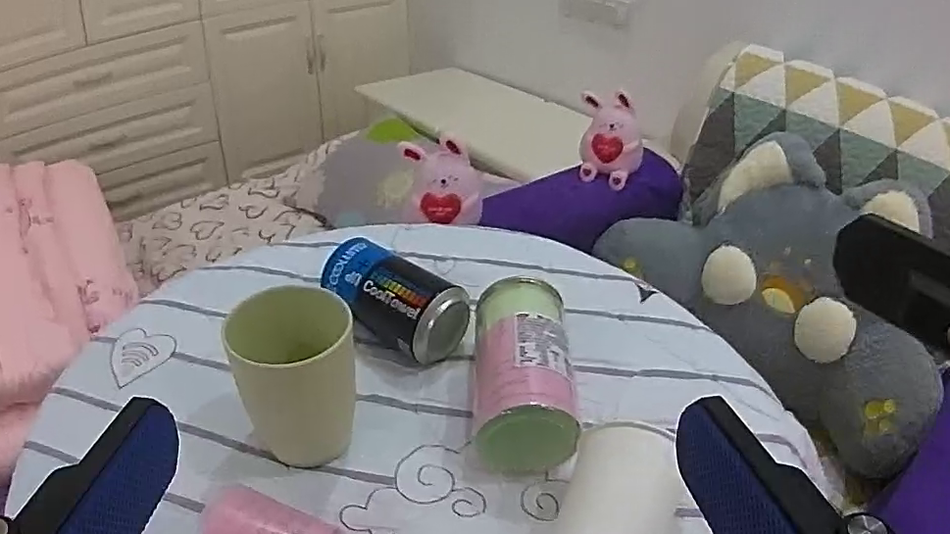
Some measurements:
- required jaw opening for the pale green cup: 7 centimetres
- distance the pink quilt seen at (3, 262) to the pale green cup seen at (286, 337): 86 centimetres
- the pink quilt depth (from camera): 92 centimetres
